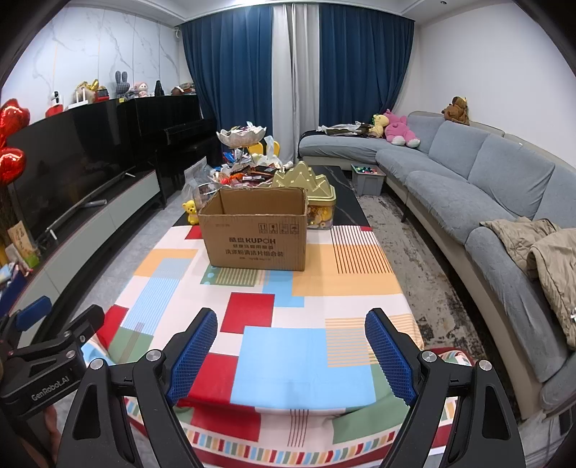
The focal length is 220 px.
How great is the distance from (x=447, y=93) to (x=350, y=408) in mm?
2821

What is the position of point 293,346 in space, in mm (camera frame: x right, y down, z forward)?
(4, 172, 361)

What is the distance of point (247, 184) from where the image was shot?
73.9cm

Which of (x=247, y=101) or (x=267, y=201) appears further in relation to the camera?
(x=247, y=101)

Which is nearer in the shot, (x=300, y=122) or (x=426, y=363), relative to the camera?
(x=426, y=363)

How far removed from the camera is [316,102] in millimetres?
2359

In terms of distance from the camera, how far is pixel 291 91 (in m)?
2.198

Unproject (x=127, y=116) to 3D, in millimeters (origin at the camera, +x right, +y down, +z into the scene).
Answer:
(-1445, -1161, 1294)

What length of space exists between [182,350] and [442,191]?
1248 mm

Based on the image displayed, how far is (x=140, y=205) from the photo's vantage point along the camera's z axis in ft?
4.811

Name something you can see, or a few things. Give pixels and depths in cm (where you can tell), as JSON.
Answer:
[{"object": "open corrugated cardboard box", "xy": [256, 233], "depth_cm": 46.4}, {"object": "gold peaked tin", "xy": [311, 187]}]

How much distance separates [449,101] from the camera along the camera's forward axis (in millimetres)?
1536

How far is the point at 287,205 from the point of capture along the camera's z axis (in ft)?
1.892

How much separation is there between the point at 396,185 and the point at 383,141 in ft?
2.883

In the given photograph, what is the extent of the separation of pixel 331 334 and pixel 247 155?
42.94 inches

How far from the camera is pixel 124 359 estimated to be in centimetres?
30.6

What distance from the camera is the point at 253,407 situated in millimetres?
270

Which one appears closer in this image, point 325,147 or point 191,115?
point 325,147
